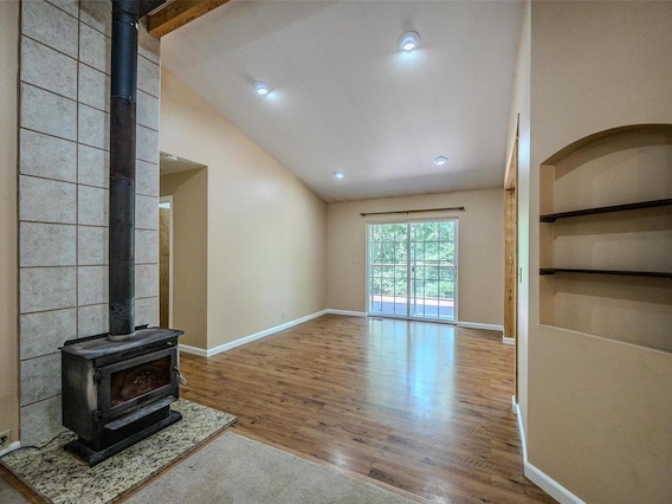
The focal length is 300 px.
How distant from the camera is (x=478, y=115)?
11.3ft

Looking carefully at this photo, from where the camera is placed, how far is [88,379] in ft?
5.97

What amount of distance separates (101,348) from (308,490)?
1.54 m

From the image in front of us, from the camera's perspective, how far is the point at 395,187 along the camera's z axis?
18.3 feet

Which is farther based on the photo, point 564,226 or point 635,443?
point 564,226

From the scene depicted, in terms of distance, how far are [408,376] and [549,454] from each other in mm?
1629

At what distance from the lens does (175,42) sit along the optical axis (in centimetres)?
295

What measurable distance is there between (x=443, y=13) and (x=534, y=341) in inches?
98.3

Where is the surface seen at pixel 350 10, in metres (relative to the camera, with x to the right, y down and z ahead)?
(0.12, -1.96, 2.43)

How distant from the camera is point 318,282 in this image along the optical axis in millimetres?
6417

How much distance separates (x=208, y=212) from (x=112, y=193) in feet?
5.67

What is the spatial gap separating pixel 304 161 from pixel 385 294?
3.08 meters

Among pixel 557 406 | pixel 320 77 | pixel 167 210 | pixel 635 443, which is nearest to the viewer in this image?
pixel 635 443

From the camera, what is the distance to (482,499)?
63.2 inches

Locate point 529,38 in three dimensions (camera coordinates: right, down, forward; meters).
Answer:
(1.20, -1.32, 1.85)

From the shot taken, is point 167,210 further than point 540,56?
Yes

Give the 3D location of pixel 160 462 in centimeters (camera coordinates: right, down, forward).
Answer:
(-108, 130, 186)

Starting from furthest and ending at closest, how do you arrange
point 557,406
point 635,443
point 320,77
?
point 320,77 > point 557,406 > point 635,443

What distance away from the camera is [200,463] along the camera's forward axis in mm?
1896

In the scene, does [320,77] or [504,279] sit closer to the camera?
[320,77]

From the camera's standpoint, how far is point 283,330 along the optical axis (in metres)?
5.14

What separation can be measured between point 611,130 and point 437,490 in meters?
2.12

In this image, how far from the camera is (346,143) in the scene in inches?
169
